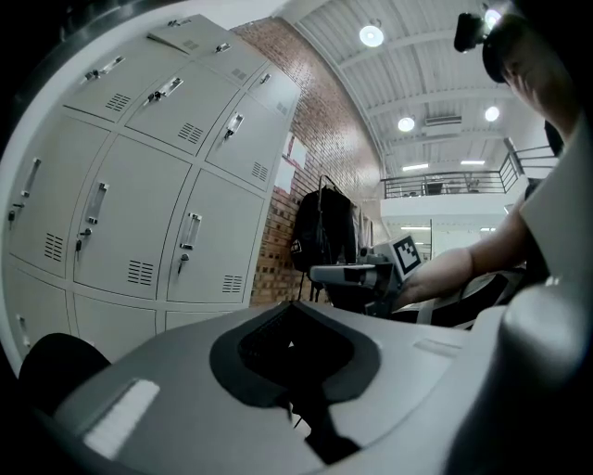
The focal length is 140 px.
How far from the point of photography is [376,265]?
19.5 centimetres

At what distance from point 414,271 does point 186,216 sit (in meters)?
0.55

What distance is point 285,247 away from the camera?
121.0 cm

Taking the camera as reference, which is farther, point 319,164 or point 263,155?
point 319,164

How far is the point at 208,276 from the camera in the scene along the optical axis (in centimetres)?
39.3

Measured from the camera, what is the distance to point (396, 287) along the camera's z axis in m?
0.17

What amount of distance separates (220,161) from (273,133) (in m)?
0.32

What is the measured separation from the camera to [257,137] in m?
0.51

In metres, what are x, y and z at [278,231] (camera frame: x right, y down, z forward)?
(-0.147, -0.043, 1.147)

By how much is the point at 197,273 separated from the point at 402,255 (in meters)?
0.51

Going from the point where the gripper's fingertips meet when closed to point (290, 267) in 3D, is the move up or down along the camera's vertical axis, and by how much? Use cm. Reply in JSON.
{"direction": "down", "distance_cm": 23.0}

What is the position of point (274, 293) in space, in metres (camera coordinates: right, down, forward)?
(-0.184, 0.489, 1.141)

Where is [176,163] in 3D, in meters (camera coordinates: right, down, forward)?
(-0.354, -0.216, 0.311)

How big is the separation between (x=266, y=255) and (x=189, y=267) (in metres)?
0.73

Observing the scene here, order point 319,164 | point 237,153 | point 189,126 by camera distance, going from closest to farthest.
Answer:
point 189,126 → point 237,153 → point 319,164

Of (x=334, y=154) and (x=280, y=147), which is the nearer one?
(x=280, y=147)

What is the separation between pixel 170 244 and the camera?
12.41 inches

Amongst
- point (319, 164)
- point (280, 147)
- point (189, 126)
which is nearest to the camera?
point (189, 126)

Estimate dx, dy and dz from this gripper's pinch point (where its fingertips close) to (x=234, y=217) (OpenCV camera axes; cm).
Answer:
(-22.2, -12.0, 35.3)

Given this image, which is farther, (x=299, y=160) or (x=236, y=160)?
(x=299, y=160)

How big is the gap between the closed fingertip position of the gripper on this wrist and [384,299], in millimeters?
155

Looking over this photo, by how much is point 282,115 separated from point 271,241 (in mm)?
856

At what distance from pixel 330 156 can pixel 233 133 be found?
1615 mm

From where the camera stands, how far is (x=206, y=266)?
39.1 centimetres

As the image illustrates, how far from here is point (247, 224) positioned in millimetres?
501

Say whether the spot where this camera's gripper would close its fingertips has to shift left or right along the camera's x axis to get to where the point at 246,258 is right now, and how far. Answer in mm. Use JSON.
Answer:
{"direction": "left", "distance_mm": 191}

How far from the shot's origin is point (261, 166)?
1.762 ft
